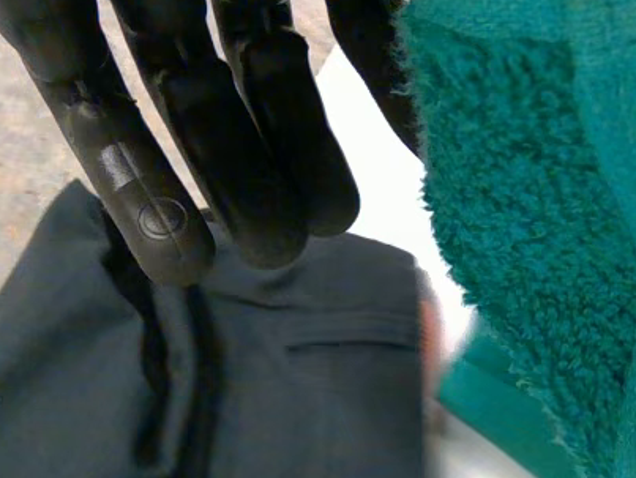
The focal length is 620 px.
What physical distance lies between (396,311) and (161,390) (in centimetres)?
9.6

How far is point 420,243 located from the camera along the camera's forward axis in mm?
302

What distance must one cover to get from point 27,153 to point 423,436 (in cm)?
47.4

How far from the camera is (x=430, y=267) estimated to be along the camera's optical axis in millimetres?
285

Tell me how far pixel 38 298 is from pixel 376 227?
0.581ft

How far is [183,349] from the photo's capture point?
24.7 cm

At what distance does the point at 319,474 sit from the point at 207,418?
0.06 meters

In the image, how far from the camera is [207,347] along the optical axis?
256 mm

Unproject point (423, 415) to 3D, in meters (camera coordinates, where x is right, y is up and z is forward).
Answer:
(0.037, -0.062, 0.214)

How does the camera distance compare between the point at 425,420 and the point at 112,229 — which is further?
the point at 112,229

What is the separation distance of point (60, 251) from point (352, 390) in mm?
136

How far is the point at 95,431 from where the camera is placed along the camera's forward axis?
0.722 ft

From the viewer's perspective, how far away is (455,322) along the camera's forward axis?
249 mm

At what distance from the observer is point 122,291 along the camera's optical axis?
0.26 metres

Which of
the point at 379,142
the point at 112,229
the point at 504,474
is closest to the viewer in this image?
the point at 504,474

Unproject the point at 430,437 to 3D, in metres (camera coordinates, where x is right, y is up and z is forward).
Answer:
(0.042, -0.074, 0.225)

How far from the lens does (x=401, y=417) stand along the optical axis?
21.2 centimetres

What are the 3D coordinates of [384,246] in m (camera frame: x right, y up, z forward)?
(0.030, -0.004, 0.275)

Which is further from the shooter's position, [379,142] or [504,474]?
[379,142]

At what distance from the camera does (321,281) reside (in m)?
0.26

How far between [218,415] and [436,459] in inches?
3.34

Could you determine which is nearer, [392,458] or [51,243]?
[392,458]

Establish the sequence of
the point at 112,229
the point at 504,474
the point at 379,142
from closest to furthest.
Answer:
the point at 504,474 < the point at 112,229 < the point at 379,142
